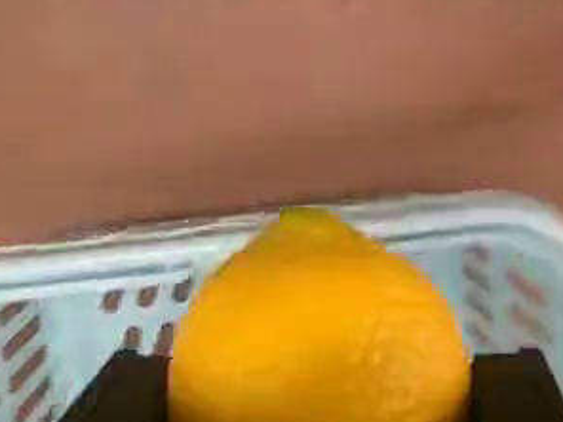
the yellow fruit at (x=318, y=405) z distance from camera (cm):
12
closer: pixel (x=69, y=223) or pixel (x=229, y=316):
pixel (x=229, y=316)
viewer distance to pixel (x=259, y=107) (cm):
46
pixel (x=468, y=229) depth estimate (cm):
30
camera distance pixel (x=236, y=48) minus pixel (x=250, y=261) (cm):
31
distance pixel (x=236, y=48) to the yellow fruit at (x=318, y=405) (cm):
36
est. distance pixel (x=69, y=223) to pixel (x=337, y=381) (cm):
39
